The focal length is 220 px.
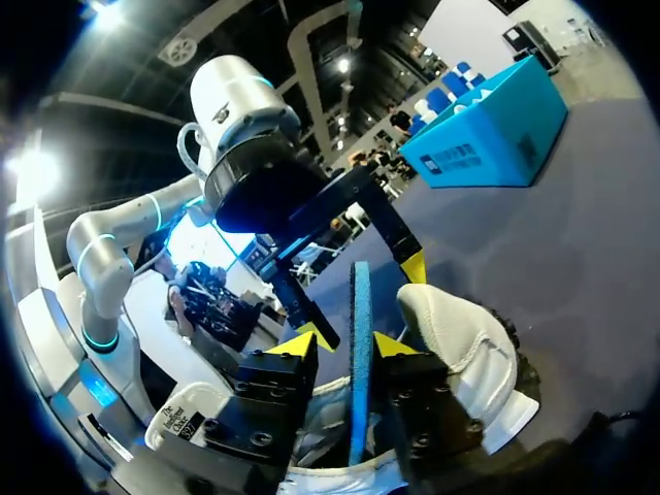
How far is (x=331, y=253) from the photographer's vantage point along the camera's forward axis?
291.6 centimetres

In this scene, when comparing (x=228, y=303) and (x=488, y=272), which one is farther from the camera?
(x=228, y=303)

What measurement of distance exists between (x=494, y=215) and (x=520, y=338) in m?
0.20

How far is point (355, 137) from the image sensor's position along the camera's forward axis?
629.4cm

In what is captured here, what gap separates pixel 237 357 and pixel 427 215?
259.8 cm

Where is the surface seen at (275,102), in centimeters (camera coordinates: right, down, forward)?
(-6.3, -13.8, 15.7)

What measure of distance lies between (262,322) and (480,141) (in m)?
1.53

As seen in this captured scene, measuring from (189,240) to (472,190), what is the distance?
2022 millimetres

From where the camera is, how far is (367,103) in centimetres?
579.7

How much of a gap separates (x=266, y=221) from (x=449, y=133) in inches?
13.10

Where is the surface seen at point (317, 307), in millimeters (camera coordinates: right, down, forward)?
(-24, 48, 188)

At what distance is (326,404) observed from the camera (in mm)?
107

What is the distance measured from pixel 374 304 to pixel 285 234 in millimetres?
242

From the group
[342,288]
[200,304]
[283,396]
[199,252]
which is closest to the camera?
[283,396]

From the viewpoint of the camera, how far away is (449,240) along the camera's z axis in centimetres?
31.9

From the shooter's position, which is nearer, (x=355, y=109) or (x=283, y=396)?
(x=283, y=396)

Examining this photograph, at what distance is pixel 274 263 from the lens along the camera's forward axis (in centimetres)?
18.2

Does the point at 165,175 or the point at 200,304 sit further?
the point at 165,175

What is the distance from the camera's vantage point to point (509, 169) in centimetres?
23.5

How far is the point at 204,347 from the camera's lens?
2174 millimetres

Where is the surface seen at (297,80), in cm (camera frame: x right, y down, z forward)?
(-126.3, -465.5, 438.6)

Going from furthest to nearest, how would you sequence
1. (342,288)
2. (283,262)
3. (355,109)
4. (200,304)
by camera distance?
(355,109), (200,304), (342,288), (283,262)

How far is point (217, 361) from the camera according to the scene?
2216 millimetres
